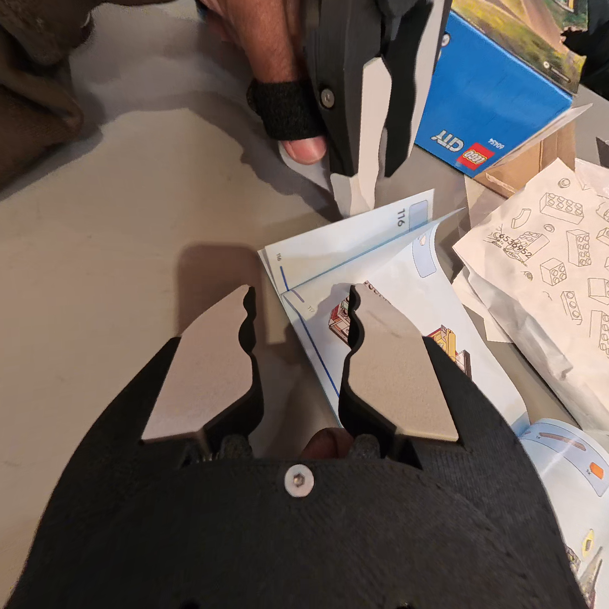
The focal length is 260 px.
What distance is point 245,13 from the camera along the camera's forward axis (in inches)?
3.63

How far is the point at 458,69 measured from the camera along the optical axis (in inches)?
6.70

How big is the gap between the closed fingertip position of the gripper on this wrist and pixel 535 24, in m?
0.231

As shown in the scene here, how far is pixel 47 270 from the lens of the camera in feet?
0.429

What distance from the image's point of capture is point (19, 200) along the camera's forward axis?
0.442 feet

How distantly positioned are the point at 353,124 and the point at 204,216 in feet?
0.334

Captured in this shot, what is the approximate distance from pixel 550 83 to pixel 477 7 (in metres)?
0.065

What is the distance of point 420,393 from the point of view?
72mm

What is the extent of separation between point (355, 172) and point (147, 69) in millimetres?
170

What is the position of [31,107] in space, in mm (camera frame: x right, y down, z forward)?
(-128, -93, 120)

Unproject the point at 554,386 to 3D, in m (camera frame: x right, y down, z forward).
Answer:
(0.186, 0.061, 0.190)

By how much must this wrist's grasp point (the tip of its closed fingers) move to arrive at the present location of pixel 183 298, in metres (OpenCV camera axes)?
(-0.068, 0.005, 0.001)

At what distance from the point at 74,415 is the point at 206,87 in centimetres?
22.0

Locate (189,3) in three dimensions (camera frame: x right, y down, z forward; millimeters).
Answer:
(-87, -229, 195)

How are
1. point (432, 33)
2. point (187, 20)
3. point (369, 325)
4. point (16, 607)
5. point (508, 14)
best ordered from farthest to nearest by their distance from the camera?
point (187, 20), point (508, 14), point (432, 33), point (369, 325), point (16, 607)

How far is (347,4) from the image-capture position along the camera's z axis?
0.075 metres

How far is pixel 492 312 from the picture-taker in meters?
0.201

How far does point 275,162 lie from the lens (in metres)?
0.184

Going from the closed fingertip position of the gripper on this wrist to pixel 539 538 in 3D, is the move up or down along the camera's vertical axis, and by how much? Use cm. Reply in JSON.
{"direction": "down", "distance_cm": 5.0}

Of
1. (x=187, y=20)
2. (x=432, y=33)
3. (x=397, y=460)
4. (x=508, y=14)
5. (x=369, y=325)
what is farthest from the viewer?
(x=187, y=20)

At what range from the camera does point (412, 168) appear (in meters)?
0.219

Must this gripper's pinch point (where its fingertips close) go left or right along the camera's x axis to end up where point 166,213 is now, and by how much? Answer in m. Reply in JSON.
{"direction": "left", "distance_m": 0.082}

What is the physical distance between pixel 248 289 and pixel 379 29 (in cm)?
10.8

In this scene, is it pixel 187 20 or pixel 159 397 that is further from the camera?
pixel 187 20

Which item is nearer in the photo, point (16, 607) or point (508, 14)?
point (16, 607)

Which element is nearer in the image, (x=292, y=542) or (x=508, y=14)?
(x=292, y=542)

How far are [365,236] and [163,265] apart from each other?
0.428 feet
